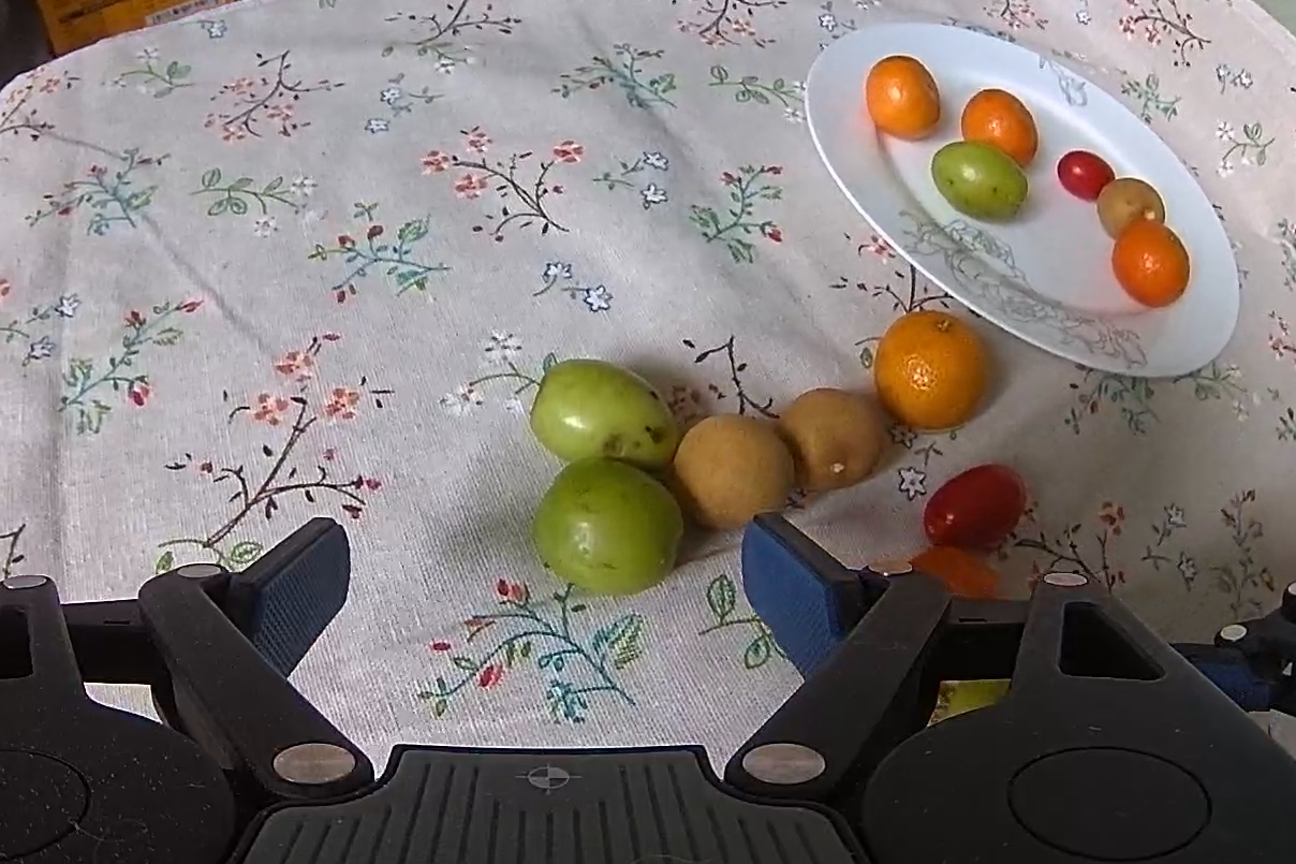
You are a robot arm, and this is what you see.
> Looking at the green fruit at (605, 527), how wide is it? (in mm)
Around 32 mm.
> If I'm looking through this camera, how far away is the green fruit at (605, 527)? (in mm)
Around 165 mm.
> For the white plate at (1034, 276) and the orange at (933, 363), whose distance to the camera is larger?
The white plate.
